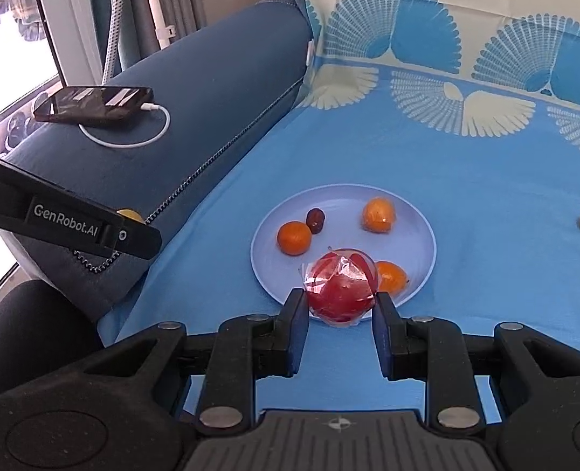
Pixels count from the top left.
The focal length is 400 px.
How far away does pixel (233,327) sit from the point where this was shot? (Unit: centimetres)
Roughly 9.8 cm.
Let me check the distance from pixel (71,161) to pixel (46,122). (Unit: centimetres)
The distance is about 10.5 cm.
Estimate the real-world distance between pixel (233,327) and pixel (53,140). (Unit: centimetres)
I'd say 42.6 cm.
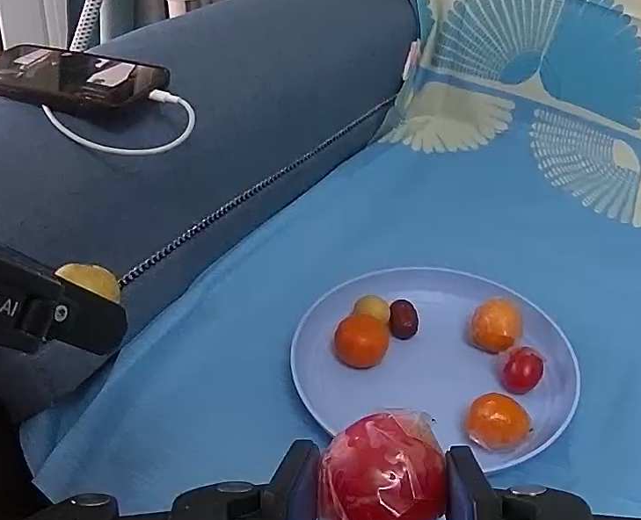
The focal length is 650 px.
How far away does pixel (312,404) sit from the point where this was shot? (Unit: centimetres)
Roughly 42.2 cm.
Let me check the distance from pixel (389,241) to pixel (156,313). (Unit: centimetres)
The distance is about 22.1 cm.
Estimate the real-world distance between pixel (225,94) and pixel (312,404). (Unit: centimetres)
I'd say 27.7 cm.
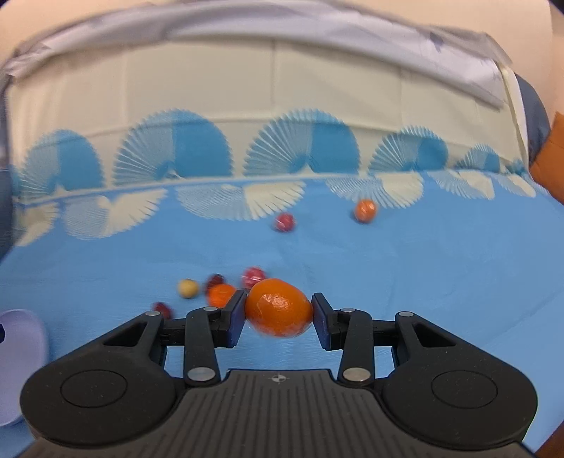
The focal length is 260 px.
How far away does pixel (454,111) sit from the point where this was shot? (Unit: centimetres)
Roughly 57.8 cm.
Let me check the distance from pixel (478,124) to pixel (190,292). (Unit: centimetres)
The distance is about 90.0 cm.
Estimate the real-world distance between pixel (443,231) and pixel (261,73). (Unit: centimetres)
I'd say 48.8 cm.
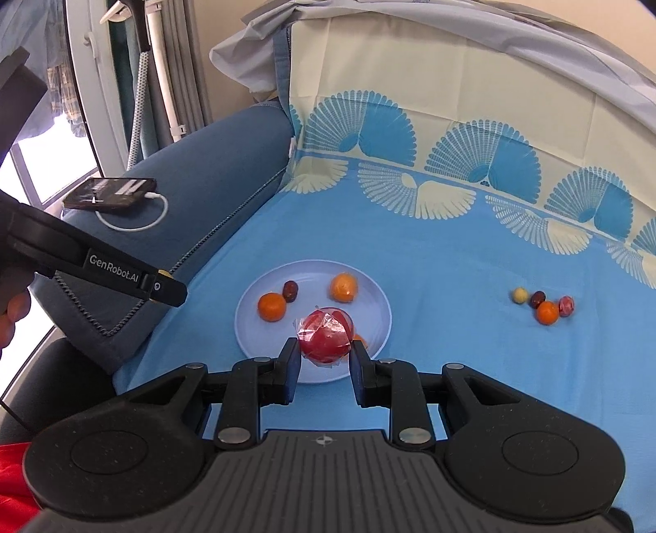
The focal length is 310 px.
How far away does pixel (569,253) sit from the point where this was shot? (Unit: centimetres)
Roughly 48.1 cm.
Let me check the distance from pixel (569,253) to pixel (418,383). (Unit: centimetres)
The distance is about 62.0 cm.
Estimate the real-world distance between pixel (134,470) and pixel (288,110). (Unit: centimetres)
I'd say 77.6 cm.
